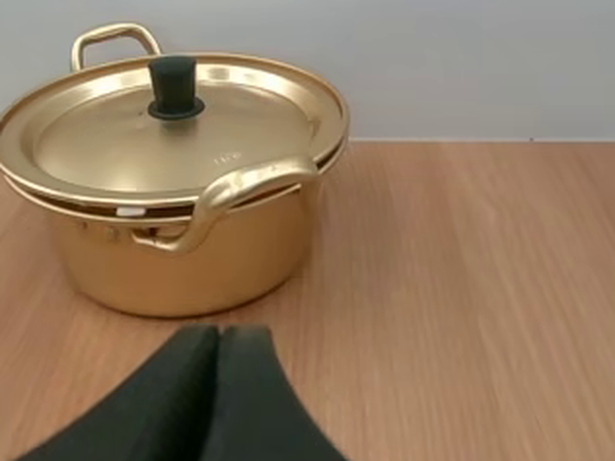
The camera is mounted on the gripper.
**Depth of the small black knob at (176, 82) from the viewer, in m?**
~0.351 m

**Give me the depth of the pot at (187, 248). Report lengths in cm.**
~31.1 cm

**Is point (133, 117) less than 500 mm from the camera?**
yes

